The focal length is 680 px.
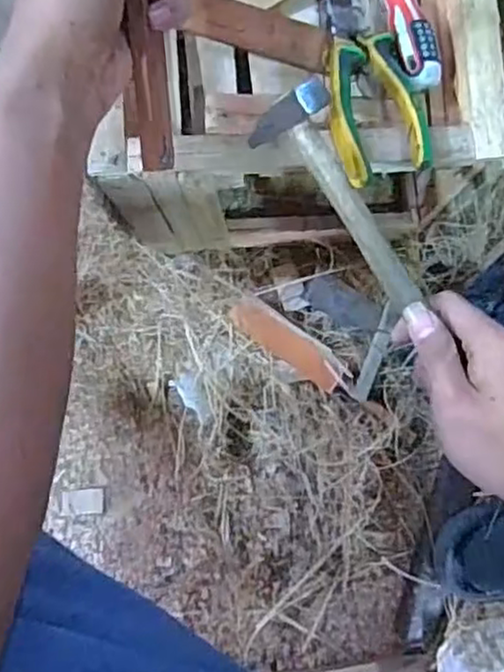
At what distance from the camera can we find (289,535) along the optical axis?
0.69m

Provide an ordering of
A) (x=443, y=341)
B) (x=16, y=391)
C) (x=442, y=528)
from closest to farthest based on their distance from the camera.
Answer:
(x=16, y=391) < (x=443, y=341) < (x=442, y=528)

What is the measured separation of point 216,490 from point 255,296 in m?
0.19

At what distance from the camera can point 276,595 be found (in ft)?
2.28

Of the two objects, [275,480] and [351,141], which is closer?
[351,141]

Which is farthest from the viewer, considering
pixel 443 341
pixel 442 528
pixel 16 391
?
pixel 442 528

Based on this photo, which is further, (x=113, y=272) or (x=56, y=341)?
(x=113, y=272)

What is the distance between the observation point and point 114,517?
0.74 meters

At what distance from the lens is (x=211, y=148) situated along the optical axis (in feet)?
1.42

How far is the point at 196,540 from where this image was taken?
0.72m

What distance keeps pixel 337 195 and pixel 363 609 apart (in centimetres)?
50.0

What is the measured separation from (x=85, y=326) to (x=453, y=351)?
1.519ft

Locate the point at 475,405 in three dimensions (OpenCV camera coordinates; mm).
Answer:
(119, 37, 357)

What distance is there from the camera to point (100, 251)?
710mm

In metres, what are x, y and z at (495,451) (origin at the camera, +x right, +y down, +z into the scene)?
(0.130, 0.061, 0.359)

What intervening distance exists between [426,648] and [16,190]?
60.7 centimetres

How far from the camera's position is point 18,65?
12.26 inches

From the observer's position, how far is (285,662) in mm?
708

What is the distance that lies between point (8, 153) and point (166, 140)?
0.315 feet

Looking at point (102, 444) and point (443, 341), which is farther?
point (102, 444)

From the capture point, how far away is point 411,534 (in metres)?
0.70

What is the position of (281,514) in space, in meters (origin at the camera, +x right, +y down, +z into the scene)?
(0.032, 0.174, 0.695)

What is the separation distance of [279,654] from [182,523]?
15.8 cm
